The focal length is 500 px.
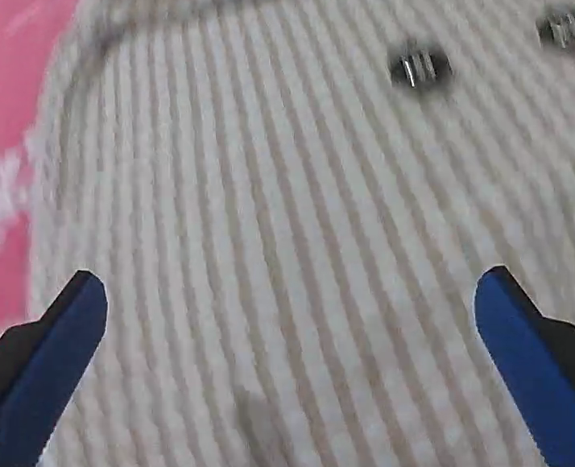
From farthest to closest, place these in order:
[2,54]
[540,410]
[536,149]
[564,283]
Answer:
[2,54]
[536,149]
[564,283]
[540,410]

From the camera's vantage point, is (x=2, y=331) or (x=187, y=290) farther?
(x=2, y=331)

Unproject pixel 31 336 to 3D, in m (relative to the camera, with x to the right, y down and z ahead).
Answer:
(-0.049, 0.022, 0.086)

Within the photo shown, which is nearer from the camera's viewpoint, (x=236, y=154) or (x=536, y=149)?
(x=536, y=149)

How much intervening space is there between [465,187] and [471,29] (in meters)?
0.089

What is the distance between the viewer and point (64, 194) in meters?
0.218

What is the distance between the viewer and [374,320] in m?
0.163

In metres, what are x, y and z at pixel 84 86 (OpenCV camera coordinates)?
(-0.111, -0.077, 0.245)

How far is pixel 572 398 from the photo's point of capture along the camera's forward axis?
71mm

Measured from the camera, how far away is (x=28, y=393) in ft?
0.254

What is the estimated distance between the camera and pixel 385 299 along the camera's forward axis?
0.543 feet

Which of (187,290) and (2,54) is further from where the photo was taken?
(2,54)

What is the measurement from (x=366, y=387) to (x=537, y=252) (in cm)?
7.3

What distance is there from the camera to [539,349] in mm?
84

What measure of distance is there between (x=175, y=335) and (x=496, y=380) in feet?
0.372

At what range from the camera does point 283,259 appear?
7.03 inches

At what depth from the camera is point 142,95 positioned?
0.780 ft

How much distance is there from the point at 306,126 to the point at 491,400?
0.132 m

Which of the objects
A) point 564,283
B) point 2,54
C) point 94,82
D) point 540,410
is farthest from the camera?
point 2,54

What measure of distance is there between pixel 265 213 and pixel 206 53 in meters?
0.103

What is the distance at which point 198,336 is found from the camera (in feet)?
0.573

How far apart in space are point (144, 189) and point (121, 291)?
4.8 cm

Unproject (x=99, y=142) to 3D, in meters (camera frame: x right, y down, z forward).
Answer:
(-0.093, -0.042, 0.230)
